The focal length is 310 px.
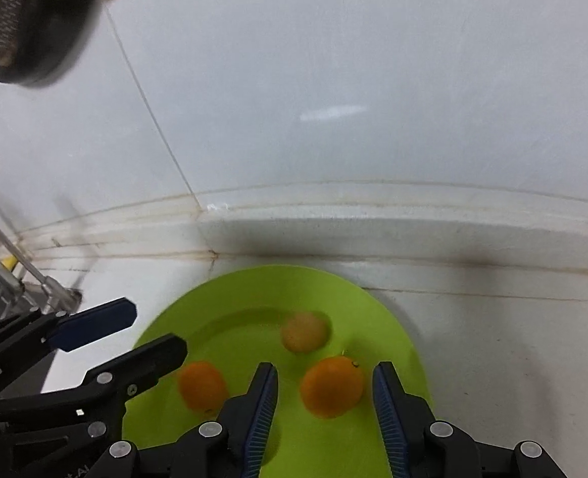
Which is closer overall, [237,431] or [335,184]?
[237,431]

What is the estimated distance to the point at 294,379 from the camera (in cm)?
18.1

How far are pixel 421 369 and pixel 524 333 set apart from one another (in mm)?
88

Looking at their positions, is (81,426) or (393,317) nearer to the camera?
(81,426)

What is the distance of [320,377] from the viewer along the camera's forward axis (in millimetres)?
149

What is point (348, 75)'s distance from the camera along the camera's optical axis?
6.24 inches

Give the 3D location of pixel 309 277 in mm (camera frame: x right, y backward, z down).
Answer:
(11, -218, 27)

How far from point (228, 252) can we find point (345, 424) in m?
0.185

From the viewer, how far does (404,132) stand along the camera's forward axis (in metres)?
0.174

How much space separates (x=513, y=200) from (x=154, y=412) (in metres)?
0.295

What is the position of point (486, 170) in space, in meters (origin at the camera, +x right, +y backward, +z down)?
(0.122, -0.171, -0.050)

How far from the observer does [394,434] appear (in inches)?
2.83

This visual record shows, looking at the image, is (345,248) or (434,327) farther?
(345,248)

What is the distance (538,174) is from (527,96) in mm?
57

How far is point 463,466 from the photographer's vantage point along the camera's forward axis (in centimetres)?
5.0

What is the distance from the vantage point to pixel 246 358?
0.657ft

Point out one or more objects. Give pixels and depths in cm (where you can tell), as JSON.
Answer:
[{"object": "dark strainer", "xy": [17, 15]}, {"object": "small brown fruit", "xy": [304, 332], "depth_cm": 19.0}]

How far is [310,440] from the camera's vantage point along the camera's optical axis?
151 millimetres
